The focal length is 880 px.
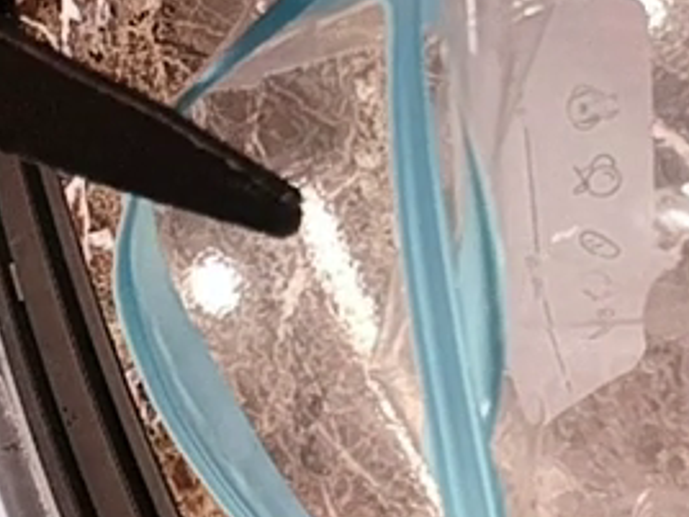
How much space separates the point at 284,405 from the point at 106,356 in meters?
0.08

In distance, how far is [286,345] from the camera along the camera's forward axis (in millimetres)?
307

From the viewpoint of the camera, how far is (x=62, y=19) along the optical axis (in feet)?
1.25

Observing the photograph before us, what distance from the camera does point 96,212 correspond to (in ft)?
1.16

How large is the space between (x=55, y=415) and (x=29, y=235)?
0.253 ft

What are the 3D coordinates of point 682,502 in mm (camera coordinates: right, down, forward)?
(94, 73, 236)

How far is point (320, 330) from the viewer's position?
30.2cm

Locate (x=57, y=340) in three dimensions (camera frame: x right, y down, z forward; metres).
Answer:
(-0.120, 0.036, 0.356)

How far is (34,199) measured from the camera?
371 mm

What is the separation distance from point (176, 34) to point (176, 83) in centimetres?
2.1

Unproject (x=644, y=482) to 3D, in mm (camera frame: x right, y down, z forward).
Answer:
(83, 66, 239)

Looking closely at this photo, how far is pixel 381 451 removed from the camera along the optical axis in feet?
0.94

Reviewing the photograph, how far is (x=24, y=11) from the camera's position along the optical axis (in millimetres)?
394

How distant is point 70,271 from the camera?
0.36 meters

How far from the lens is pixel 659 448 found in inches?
9.37
